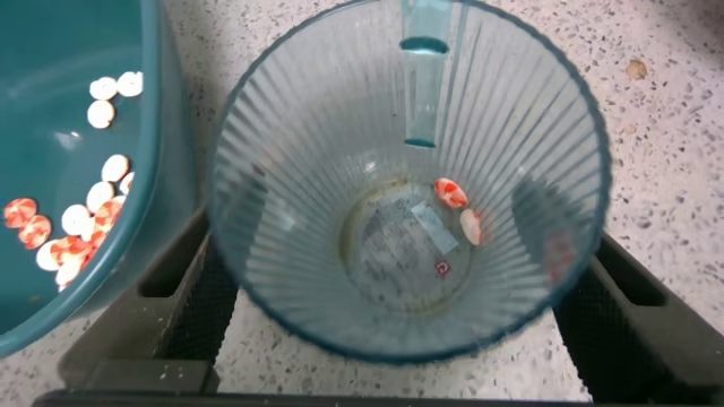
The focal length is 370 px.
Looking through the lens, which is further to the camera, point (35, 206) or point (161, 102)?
point (35, 206)

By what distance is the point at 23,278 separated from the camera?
196 mm

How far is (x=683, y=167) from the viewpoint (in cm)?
16.7

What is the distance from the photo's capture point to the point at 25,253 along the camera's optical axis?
201mm

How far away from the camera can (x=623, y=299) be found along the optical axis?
0.076m

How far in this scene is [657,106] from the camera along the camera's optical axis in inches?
6.96

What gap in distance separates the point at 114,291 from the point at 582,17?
0.847 ft

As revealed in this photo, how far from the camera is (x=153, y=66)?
130mm

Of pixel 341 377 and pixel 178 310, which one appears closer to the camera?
pixel 178 310

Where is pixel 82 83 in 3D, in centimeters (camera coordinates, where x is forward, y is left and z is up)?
(23.0, 17.4, 7.6)

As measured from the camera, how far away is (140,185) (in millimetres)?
116

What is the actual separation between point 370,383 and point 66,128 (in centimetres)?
23.3

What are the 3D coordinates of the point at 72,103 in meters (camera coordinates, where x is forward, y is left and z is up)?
(0.228, 0.178, 0.062)

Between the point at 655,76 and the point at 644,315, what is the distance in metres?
0.167

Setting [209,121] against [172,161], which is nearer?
[172,161]

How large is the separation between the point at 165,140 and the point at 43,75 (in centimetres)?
17.5

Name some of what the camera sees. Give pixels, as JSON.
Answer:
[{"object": "cup", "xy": [294, 170]}, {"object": "solid", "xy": [457, 204]}]

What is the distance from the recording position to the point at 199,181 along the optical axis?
194 mm
